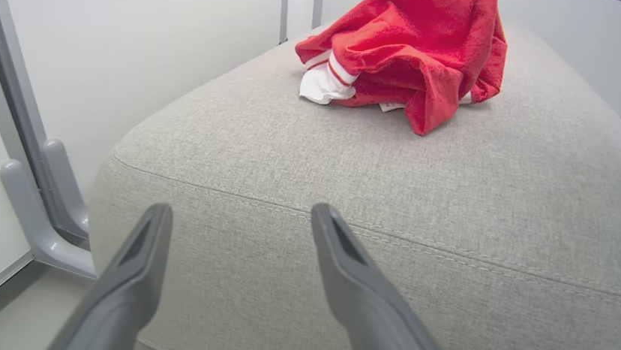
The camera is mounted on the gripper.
**If I drew a straight line from the spot at (x=445, y=90) to the spot at (x=535, y=262), how long would it be? [inches]**
approximately 6.0 inches

**If I drew a straight line from the spot at (x=287, y=277) to the spot at (x=617, y=13), how long would it be? [inches]**
approximately 51.7 inches

**If I drew a straight line from the spot at (x=73, y=10) to the spot at (x=481, y=167), how long would it be? [inches]**
approximately 24.7 inches

